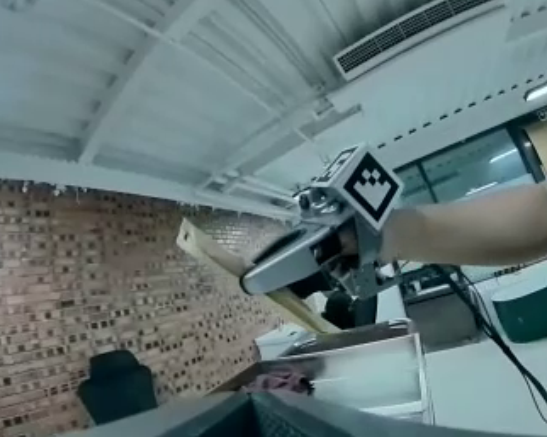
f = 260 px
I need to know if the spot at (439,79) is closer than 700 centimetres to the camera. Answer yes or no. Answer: yes
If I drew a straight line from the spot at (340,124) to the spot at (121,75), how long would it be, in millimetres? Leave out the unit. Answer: 2752
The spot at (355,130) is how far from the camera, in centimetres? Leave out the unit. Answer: 443
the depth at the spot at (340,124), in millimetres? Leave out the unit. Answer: 3513
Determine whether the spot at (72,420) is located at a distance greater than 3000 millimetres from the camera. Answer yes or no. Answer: no
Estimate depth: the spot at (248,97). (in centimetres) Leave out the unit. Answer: 299
